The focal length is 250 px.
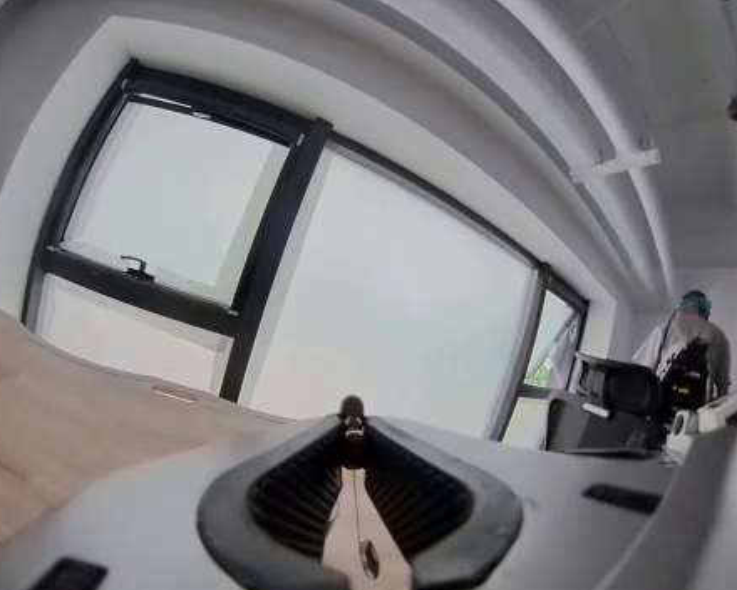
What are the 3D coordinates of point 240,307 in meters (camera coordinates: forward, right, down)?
(0.862, -0.471, 0.047)

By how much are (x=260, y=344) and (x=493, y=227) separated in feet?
4.53

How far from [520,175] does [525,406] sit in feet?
5.41

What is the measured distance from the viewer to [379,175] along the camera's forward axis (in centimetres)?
115.2

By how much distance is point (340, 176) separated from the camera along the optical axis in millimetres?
1083

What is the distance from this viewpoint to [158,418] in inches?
15.23

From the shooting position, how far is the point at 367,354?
116.9 cm

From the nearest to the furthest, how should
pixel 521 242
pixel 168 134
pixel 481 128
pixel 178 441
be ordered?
pixel 178 441
pixel 168 134
pixel 481 128
pixel 521 242

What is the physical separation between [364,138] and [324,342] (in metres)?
0.92

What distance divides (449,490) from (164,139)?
4.211 feet

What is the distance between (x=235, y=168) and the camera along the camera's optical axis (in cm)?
88.3

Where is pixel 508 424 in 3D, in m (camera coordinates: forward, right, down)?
(1.532, 0.972, 0.891)

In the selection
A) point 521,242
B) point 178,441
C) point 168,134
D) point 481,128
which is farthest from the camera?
point 521,242

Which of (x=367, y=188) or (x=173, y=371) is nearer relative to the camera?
(x=173, y=371)

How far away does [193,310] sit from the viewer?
0.81 metres

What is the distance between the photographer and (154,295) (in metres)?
0.75

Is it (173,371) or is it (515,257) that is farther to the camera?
(515,257)

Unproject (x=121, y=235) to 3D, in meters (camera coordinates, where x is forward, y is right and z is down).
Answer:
(0.716, -0.958, -0.234)

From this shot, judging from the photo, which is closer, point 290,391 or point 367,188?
point 290,391

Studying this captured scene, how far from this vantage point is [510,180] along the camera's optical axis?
1039 mm

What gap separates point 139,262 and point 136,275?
0.05 m

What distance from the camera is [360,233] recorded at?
1.13 meters

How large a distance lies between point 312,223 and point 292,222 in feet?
0.49
